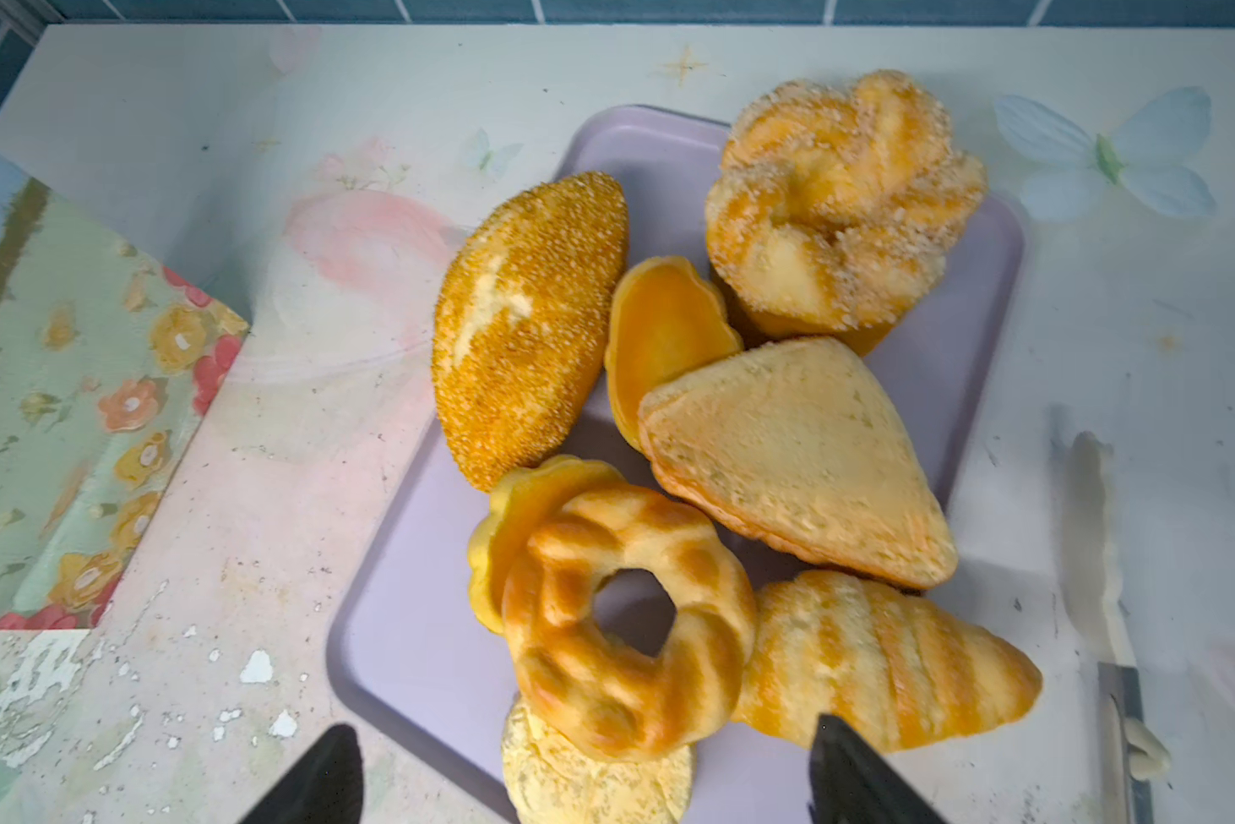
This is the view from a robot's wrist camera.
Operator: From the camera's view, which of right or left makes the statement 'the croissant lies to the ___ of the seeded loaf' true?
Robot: right
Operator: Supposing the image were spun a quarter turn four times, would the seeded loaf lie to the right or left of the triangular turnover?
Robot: left
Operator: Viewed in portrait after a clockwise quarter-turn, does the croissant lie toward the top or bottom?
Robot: bottom
